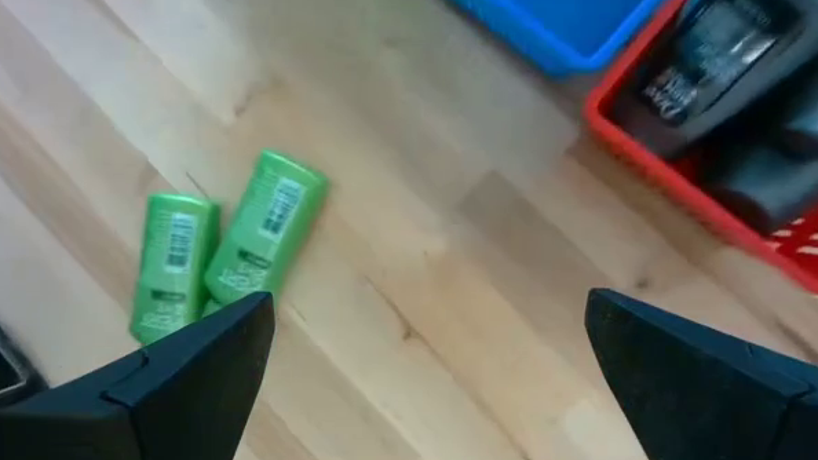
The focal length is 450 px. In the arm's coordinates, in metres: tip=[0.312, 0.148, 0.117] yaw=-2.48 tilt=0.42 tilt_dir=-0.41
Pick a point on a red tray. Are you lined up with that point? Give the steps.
Red tray: pixel (705, 200)
Spot straight below the gripper: (469, 276)
Offset right in the image: about 0.089 m
Offset up in the image: about 0.033 m
Image right, in the arm's axes = (cos(yaw), sin(yaw)) = (cos(-2.48), sin(-2.48)) = (-0.789, -0.614)
Image up, in the arm's axes = (-sin(yaw), cos(yaw)) = (0.614, -0.789)
Move = offset right * image right + offset up * image up = 0.089 * (-0.789, -0.614) + 0.033 * (0.614, -0.789) = (-0.050, -0.081) m
New position = tip + move = (0.312, 0.148) + (-0.050, -0.081) = (0.262, 0.067) m
Distance to move = sqrt((-0.050)^2 + (-0.081)^2) = 0.095 m
Lined up (within 0.02 m)? 0.095 >= 0.02, so no
